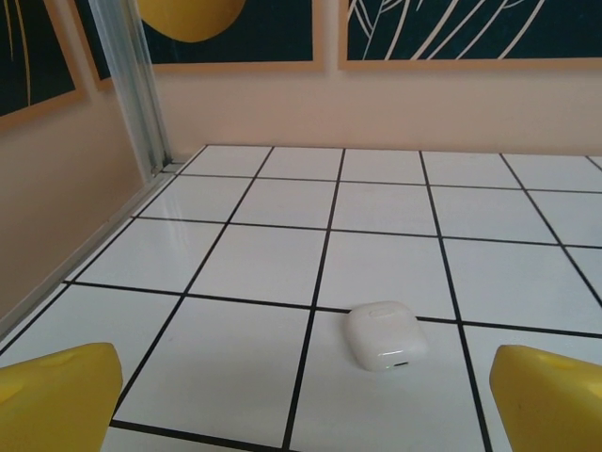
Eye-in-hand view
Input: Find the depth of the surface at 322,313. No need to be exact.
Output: 26 cm.
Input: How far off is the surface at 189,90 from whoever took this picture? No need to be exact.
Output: I'd estimate 51 cm.
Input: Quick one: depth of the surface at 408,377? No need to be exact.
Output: I'd say 22 cm.
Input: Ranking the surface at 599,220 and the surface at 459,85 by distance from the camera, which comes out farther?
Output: The surface at 459,85 is further away.
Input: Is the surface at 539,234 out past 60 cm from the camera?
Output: No
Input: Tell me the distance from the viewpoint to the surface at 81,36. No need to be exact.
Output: The camera is 42 cm from the surface at 81,36.
